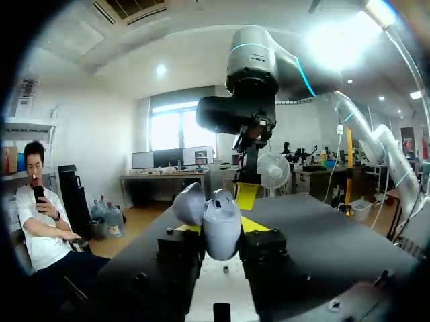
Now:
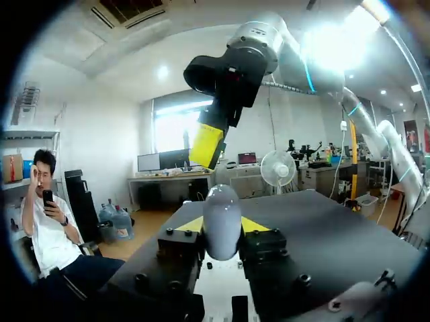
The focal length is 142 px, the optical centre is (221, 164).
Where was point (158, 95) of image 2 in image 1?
[155, 93]
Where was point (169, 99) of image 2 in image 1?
[166, 97]
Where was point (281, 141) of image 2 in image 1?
[276, 143]
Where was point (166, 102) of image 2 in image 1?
[163, 101]
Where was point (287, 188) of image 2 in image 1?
[280, 191]
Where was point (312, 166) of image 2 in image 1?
[306, 170]
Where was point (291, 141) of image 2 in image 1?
[286, 143]
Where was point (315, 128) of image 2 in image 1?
[311, 132]
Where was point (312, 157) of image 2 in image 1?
[306, 160]
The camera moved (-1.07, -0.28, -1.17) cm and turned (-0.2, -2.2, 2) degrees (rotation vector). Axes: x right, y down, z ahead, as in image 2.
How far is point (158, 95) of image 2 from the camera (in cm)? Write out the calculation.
Match in image 1: (155, 93)
Lens distortion: too large to triangulate
Estimated depth ≈ 278.7 cm
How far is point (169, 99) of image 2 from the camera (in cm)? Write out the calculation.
Match in image 1: (166, 97)
Lens distortion: too large to triangulate
Estimated depth ≈ 295.2 cm
